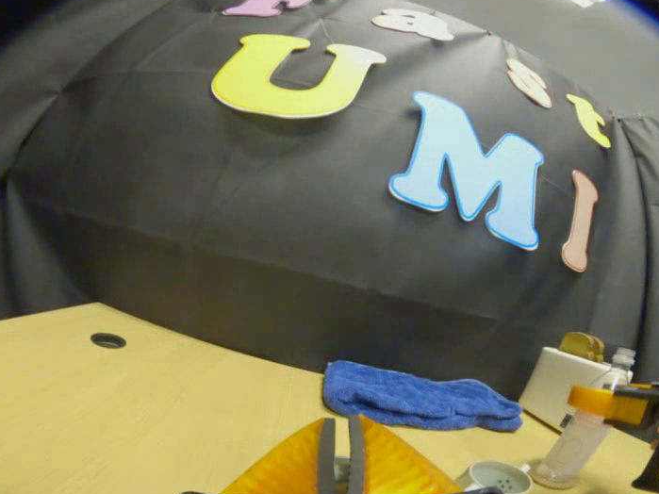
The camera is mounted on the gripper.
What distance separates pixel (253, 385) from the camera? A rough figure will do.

15 inches.

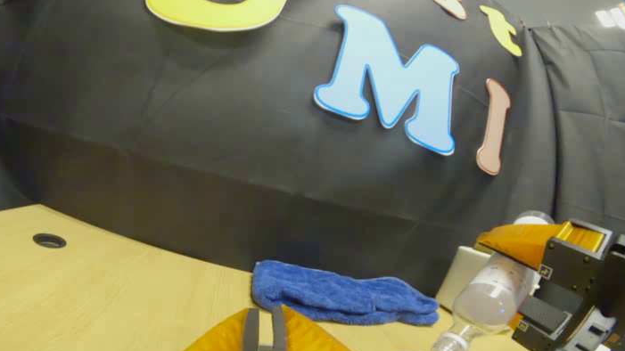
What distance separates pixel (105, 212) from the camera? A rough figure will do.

17 inches.

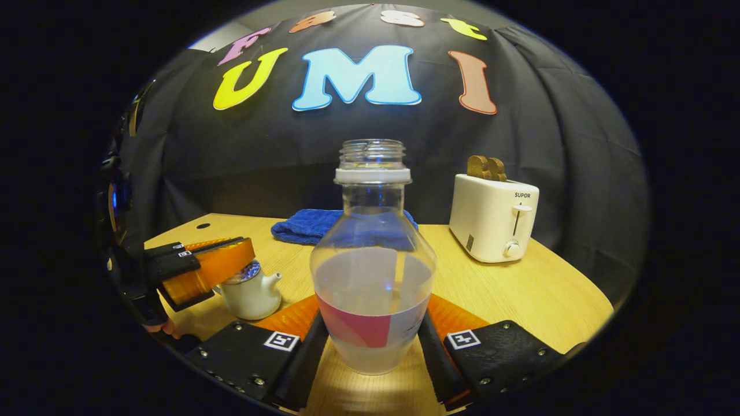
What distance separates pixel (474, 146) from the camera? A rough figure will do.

16 inches.

